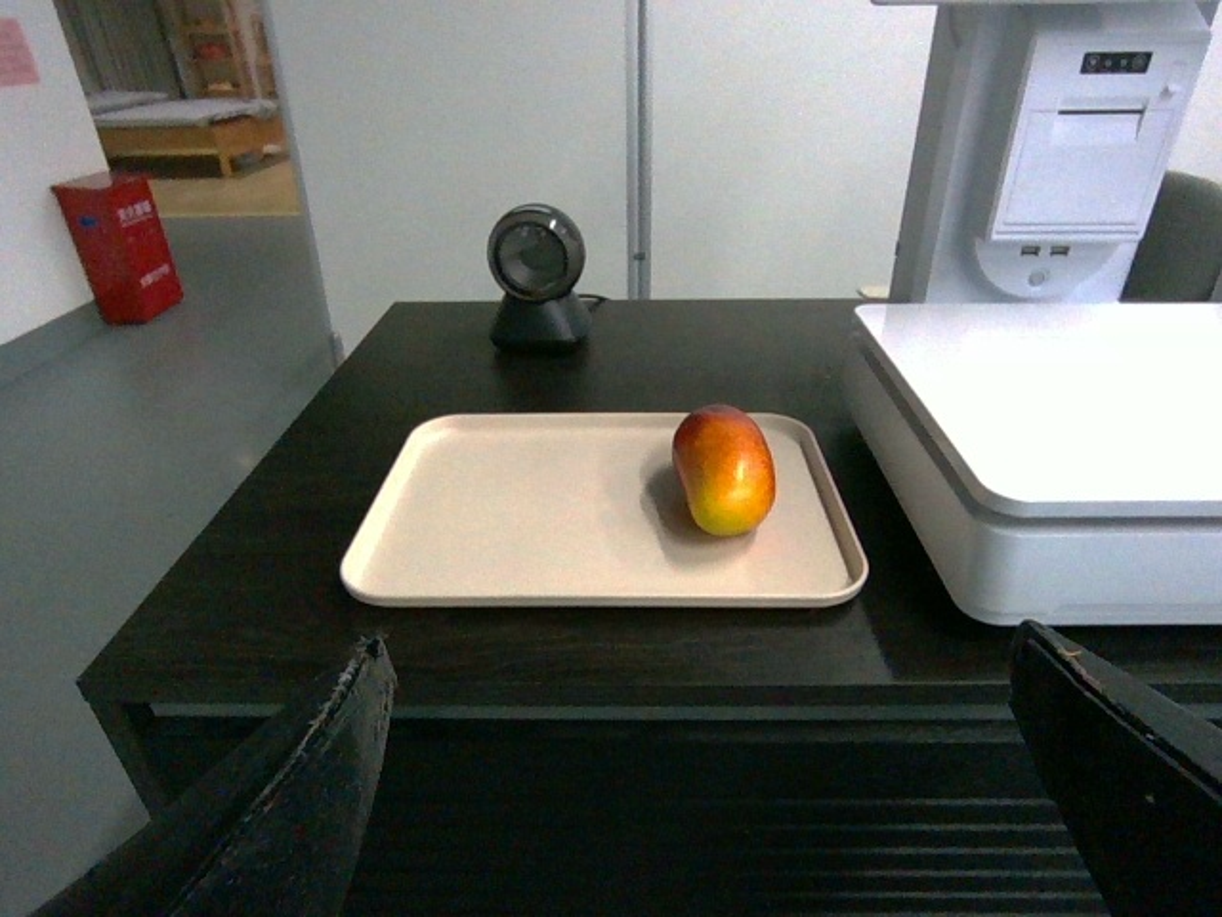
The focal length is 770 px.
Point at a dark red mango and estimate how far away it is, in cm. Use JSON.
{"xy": [724, 469], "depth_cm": 45.6}
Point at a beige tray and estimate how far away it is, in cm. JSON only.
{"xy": [518, 537], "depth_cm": 48.2}
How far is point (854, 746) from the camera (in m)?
0.389
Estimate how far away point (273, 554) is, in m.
0.474
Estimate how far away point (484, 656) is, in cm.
39.8
